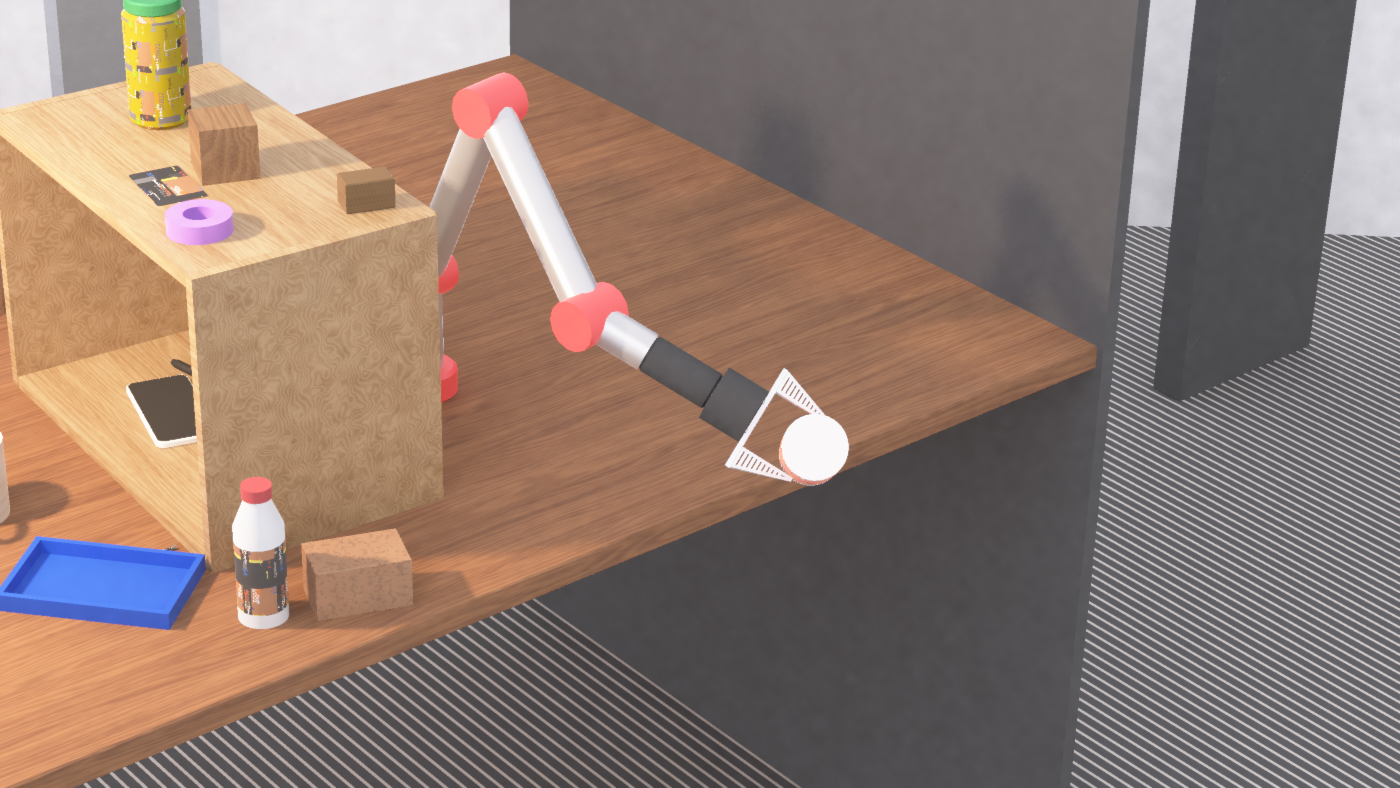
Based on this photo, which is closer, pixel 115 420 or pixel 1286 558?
pixel 115 420

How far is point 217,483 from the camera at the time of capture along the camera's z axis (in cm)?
286.8

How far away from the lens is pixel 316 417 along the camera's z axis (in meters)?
2.908

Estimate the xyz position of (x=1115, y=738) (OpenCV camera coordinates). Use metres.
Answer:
(0.617, 0.511, 4.270)

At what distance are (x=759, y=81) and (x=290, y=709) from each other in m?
1.241

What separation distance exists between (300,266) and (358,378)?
0.505 feet

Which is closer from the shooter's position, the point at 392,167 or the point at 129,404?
the point at 129,404

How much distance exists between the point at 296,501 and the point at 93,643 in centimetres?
26.3

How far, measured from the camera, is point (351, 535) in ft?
9.436

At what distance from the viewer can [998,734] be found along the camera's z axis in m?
3.755

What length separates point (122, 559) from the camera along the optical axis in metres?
2.919

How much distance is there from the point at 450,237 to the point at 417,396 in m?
0.231

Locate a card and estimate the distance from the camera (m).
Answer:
(167, 185), 2.941 m

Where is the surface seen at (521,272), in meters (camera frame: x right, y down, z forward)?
(-0.219, -0.149, 3.534)

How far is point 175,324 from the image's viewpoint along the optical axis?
131.35 inches

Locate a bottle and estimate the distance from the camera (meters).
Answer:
(260, 557), 2.783 meters

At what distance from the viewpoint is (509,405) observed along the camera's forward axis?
323.5 cm

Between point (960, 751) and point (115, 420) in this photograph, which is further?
point (960, 751)

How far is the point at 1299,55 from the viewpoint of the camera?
5.025m
